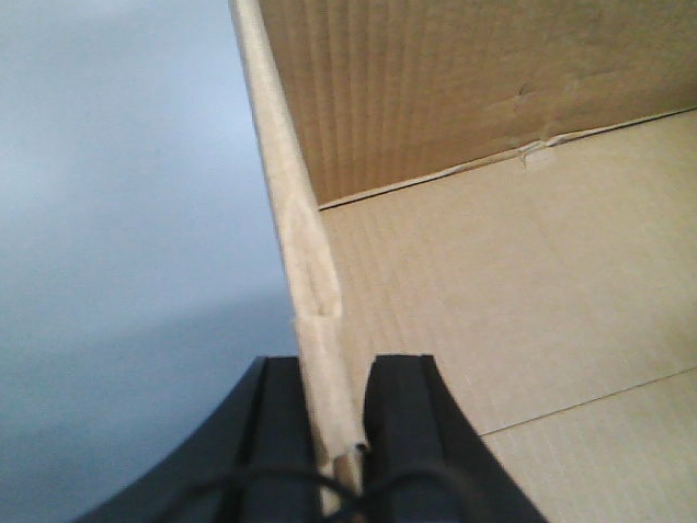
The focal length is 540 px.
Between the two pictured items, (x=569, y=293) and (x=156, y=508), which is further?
(x=569, y=293)

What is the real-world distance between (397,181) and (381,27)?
118mm

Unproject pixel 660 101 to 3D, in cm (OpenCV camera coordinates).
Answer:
(18.2, -9.4, 32.2)

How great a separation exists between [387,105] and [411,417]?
8.06 inches

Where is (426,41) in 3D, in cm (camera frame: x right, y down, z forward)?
(3.4, -9.5, 23.4)

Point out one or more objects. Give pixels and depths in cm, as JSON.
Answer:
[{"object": "torn notch", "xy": [316, 315], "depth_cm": 9.4}, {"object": "small tape scrap", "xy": [535, 156], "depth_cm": 34.3}]

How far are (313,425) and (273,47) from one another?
154mm

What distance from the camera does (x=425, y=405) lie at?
9.1cm

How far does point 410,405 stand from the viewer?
3.54 inches

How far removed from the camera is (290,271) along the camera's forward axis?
98 millimetres

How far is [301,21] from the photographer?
0.637 ft

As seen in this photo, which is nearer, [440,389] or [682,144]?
[440,389]

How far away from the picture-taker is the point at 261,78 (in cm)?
11.5

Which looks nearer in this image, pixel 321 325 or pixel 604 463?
pixel 321 325

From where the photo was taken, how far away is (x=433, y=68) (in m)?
0.252

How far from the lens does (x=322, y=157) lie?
0.949 ft

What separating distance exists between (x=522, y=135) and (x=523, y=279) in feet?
0.284

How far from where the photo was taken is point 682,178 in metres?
0.329
